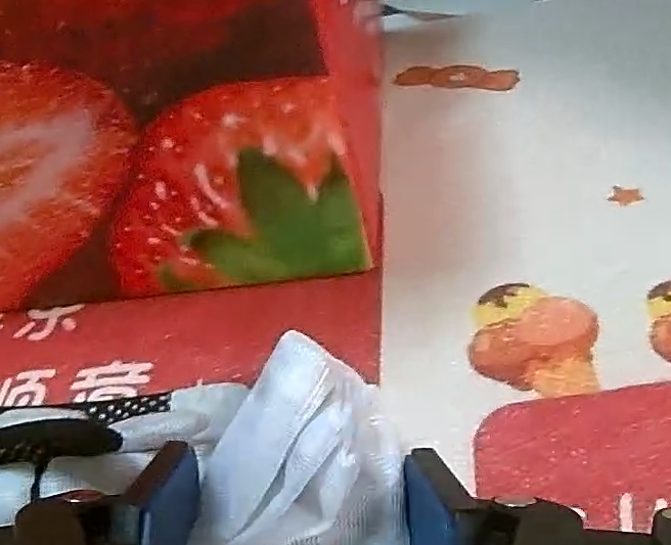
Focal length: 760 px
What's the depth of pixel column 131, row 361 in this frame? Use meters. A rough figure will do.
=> Roughly 0.24 m
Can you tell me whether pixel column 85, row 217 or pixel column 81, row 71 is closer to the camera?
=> Pixel column 81, row 71
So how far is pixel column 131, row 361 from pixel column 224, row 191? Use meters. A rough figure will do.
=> Roughly 0.06 m
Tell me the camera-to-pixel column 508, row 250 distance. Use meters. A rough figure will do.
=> Roughly 0.24 m
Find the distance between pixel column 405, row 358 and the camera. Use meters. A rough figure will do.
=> Roughly 0.21 m
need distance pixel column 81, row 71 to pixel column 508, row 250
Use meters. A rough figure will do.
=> Roughly 0.14 m
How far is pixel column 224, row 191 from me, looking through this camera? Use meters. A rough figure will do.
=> Roughly 0.23 m
